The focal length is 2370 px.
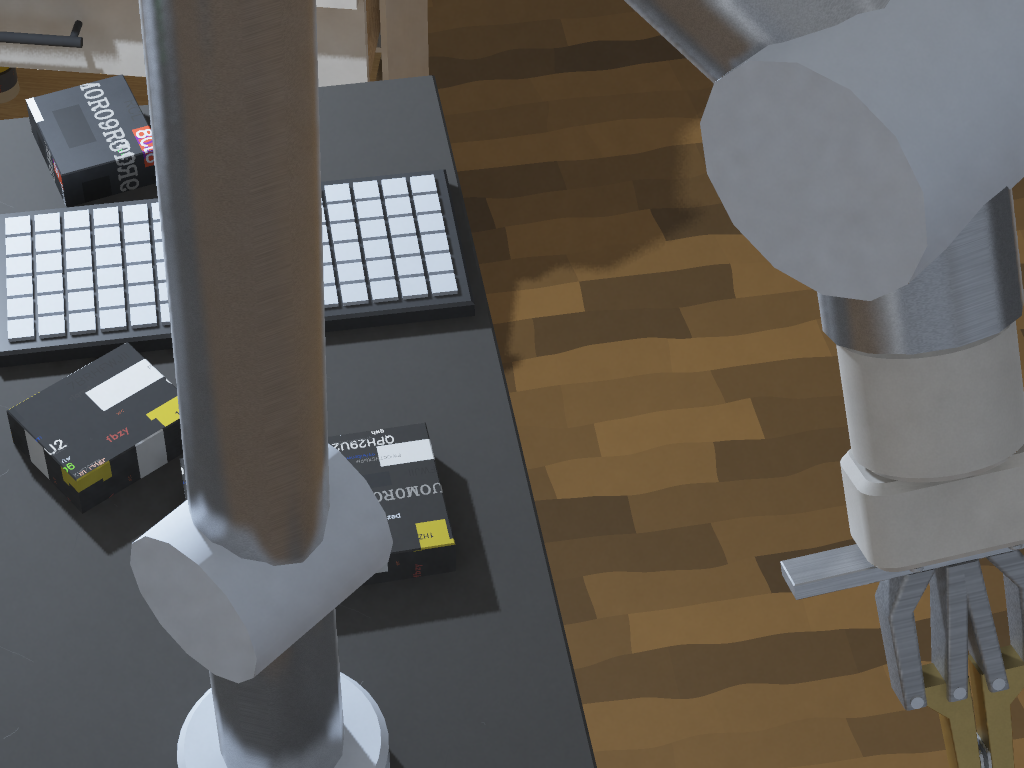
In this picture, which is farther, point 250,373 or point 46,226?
point 46,226

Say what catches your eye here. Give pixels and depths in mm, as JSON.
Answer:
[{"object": "box", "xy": [100, 427], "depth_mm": 1403}]

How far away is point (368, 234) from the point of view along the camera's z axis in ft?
5.045

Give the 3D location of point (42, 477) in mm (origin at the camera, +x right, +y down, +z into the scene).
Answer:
(-280, 56, 1416)

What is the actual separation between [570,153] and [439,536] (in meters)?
1.700

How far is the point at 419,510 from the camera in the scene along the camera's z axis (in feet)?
4.484

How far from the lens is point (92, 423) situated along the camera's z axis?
1405mm

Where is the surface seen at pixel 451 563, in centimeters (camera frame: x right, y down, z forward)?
(-3.5, 10.3, 136.3)

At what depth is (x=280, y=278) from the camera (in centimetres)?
95.1

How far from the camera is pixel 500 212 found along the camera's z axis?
9.614 ft

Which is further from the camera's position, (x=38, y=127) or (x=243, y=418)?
(x=38, y=127)

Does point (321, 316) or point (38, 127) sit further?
point (38, 127)

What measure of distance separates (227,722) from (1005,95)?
61.8 centimetres

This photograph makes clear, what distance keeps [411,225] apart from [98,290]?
0.675ft

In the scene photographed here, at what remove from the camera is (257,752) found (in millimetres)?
1199

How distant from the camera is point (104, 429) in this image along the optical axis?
140.1 centimetres

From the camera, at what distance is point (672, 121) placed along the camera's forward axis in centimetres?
305.1

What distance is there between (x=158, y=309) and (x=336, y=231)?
0.129 m
